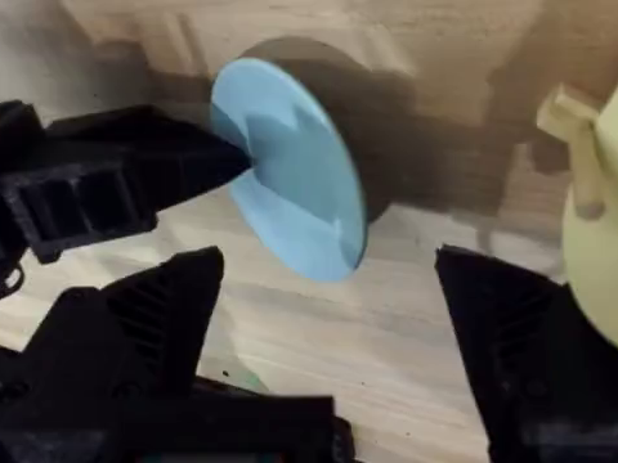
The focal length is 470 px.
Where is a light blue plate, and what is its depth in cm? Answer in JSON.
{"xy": [299, 197], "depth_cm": 23.4}
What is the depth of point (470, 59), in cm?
19.3
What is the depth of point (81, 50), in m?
0.265
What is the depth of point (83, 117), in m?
0.256
